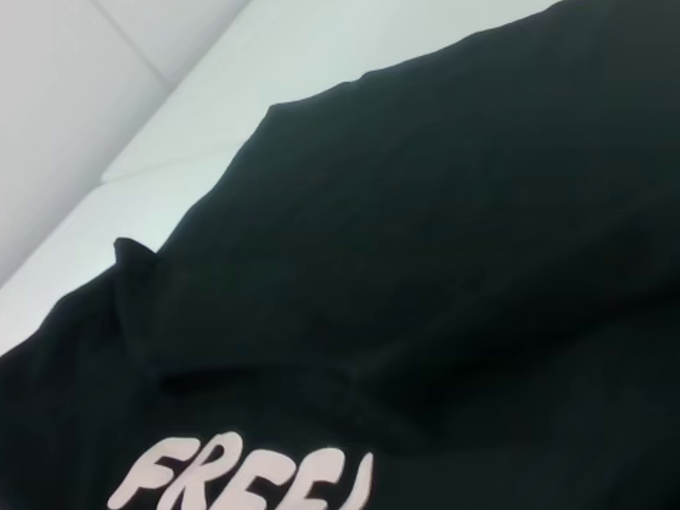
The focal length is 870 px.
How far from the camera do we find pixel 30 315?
75.0cm

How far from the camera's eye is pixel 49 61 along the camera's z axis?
0.971 m

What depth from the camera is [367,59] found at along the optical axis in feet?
2.288

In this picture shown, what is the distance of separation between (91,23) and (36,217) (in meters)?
0.234

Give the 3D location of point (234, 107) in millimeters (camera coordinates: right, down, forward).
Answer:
(-101, -142, 829)

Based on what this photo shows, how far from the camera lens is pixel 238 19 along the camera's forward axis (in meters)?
1.102

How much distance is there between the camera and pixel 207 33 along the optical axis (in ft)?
3.618

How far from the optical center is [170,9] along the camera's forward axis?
3.504 ft

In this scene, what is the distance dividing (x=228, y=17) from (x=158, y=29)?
4.18 inches

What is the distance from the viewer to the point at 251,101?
2.661 ft

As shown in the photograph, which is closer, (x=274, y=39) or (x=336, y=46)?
(x=336, y=46)

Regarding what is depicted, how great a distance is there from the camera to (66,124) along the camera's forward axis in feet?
3.228

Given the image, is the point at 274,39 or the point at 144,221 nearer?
the point at 144,221

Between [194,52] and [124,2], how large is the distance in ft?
0.346

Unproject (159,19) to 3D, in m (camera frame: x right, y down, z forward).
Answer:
(-0.219, -0.287, 1.059)

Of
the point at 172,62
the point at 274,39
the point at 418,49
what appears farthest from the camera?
the point at 172,62

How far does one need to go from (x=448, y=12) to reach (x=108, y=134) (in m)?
0.502

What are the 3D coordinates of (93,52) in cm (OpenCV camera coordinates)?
(-28.4, -23.4, 100.4)

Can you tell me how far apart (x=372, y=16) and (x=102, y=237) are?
31.3 centimetres

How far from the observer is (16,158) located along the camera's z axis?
947 mm

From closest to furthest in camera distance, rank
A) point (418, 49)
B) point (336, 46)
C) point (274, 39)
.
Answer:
point (418, 49), point (336, 46), point (274, 39)

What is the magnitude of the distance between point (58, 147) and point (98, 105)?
71mm

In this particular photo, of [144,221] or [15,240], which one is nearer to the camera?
[144,221]
